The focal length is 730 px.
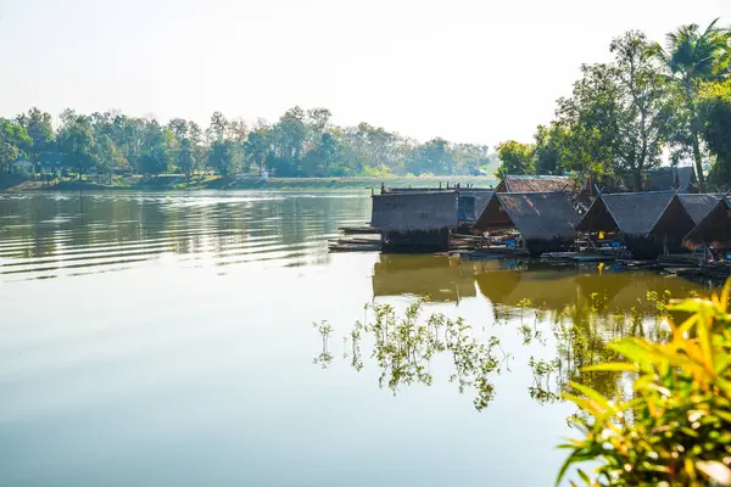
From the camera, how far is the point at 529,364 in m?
13.0

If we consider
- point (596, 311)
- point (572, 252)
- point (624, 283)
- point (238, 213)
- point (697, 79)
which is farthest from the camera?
point (238, 213)

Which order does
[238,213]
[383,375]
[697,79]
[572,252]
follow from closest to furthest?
[383,375], [572,252], [697,79], [238,213]

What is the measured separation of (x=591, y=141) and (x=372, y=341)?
18813mm

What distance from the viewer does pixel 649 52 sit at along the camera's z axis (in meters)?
31.2

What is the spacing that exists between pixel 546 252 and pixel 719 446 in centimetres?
2585

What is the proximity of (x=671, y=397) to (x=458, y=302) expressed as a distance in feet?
58.7

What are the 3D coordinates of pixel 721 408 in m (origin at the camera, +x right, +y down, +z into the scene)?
(1.22, 0.56, 2.50)

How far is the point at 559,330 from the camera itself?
52.5 ft

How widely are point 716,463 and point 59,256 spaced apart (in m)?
32.1

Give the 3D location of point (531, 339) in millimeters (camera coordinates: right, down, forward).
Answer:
(3522, 2026, 15531)

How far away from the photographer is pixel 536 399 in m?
11.8

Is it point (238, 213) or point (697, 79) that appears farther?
point (238, 213)

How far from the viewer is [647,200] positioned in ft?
84.5

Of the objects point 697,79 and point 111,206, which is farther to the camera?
point 111,206

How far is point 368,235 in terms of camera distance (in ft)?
125

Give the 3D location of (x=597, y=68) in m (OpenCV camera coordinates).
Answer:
(9.83, -7.40, 31.05)

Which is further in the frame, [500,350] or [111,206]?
[111,206]

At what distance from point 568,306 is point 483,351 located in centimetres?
562

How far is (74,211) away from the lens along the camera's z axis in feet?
203

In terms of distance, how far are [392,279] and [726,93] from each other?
17.0m

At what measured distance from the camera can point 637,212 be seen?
25.7 metres

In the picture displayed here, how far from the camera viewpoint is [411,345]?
14.7 meters
